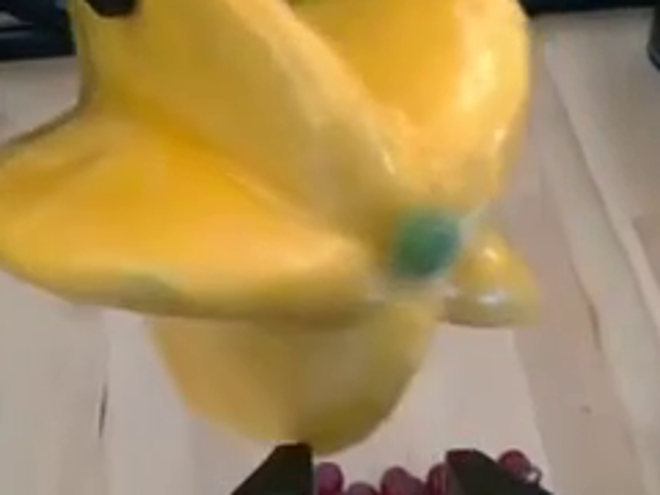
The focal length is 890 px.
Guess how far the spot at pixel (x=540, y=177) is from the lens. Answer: about 60.1 centimeters
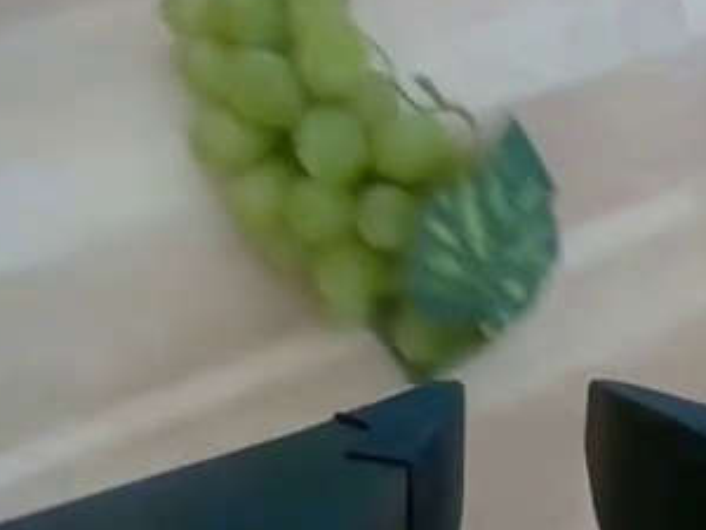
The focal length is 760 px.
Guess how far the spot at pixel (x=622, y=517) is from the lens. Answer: about 8.6 centimeters
